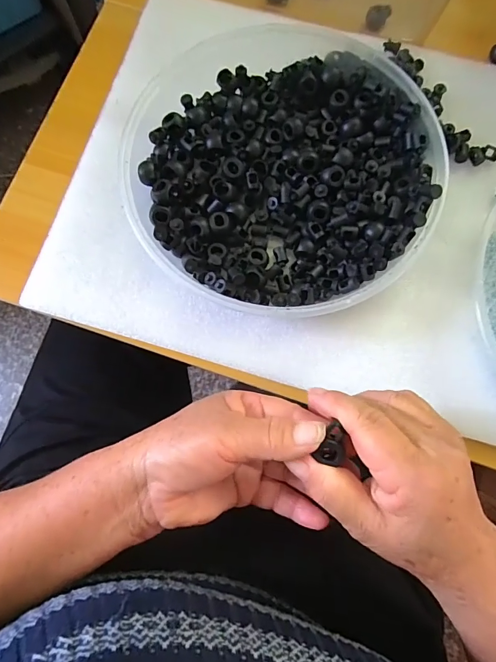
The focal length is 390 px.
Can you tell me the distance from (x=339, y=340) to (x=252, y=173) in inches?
5.74

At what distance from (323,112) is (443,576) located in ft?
1.12

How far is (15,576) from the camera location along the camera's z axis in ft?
0.66

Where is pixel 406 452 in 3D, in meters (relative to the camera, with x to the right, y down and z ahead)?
(0.075, 0.058, 0.187)

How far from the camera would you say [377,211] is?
292 mm

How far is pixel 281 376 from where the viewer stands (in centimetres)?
29.1

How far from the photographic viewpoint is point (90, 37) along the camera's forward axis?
400 millimetres

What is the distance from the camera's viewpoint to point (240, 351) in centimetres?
29.5

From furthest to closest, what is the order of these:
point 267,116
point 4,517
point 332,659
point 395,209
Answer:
point 267,116 > point 395,209 > point 4,517 > point 332,659

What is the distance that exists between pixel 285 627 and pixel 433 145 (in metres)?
0.32

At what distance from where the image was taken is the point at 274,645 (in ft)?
0.56

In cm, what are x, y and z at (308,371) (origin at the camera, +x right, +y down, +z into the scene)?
(4.5, 3.0, 29.2)

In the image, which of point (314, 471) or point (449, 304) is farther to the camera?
point (449, 304)

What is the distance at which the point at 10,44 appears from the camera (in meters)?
1.09

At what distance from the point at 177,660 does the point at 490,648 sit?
16.8 cm

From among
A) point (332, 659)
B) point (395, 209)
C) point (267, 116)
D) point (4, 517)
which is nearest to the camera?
point (332, 659)

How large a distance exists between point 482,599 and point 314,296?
0.629 feet

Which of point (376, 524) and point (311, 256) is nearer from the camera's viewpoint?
point (376, 524)

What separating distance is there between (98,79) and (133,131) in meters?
0.16

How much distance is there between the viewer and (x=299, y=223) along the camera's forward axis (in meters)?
0.31

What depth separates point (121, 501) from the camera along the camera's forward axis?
0.694 ft

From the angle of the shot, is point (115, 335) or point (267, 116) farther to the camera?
point (267, 116)

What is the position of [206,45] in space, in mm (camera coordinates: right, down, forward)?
(-37, -256, 353)
